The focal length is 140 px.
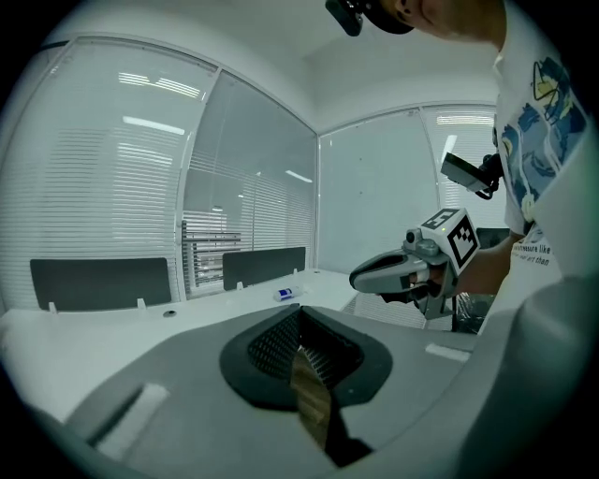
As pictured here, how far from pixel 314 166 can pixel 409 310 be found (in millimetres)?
1688

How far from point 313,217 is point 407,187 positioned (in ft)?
3.07

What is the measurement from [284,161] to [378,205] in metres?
0.91

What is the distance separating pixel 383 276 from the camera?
17.4cm

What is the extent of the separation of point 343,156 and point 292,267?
1220 mm

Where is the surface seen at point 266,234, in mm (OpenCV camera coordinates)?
(-254, -27, 1055)

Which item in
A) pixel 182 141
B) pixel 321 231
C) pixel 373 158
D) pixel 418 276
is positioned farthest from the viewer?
pixel 321 231

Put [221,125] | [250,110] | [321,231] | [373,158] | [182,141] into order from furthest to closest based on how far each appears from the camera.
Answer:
1. [321,231]
2. [373,158]
3. [250,110]
4. [221,125]
5. [182,141]

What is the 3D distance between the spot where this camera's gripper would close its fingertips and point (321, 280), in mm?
1071

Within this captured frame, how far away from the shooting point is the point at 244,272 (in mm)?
877

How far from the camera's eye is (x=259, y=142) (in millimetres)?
948

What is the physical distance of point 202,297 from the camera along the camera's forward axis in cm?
69.1

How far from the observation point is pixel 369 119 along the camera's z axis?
3.597 feet

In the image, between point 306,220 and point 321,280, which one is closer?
point 321,280

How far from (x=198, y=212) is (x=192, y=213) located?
3.7 cm

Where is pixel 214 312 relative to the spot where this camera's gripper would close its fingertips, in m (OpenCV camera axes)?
(-0.412, 0.305, 0.458)

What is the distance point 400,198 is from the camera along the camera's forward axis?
3.303ft

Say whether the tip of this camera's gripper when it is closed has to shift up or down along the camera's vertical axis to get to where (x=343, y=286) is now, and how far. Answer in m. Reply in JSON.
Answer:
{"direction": "down", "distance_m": 0.307}

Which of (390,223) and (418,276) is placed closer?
(418,276)

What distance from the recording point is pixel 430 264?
153 mm

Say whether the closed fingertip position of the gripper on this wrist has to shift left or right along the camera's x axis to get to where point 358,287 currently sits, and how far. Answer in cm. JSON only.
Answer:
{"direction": "right", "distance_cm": 7.9}

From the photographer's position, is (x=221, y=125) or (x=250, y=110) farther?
(x=250, y=110)

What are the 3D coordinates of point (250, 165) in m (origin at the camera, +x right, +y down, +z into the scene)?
(-0.351, -0.519, 0.912)

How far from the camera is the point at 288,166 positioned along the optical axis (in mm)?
1193

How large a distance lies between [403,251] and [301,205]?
1195mm

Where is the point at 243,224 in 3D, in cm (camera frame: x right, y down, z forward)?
(-37.7, -9.3, 91.3)

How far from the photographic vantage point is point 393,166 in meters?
1.02
